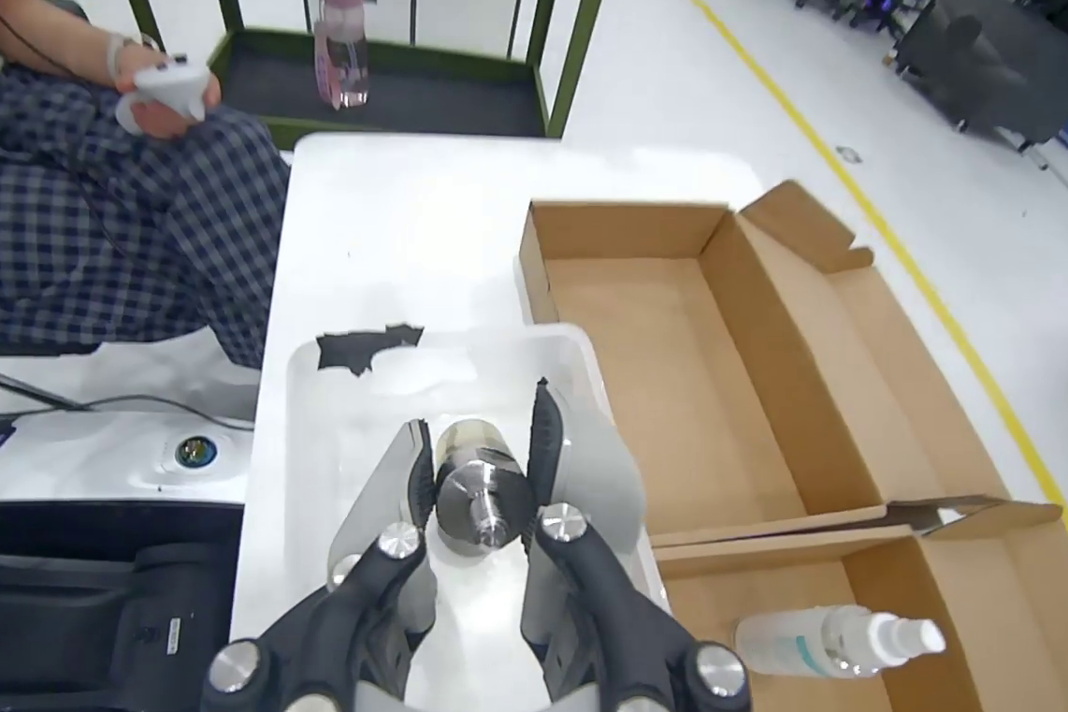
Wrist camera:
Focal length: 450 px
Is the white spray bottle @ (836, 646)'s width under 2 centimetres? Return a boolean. false
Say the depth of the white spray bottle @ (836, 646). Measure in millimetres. 228
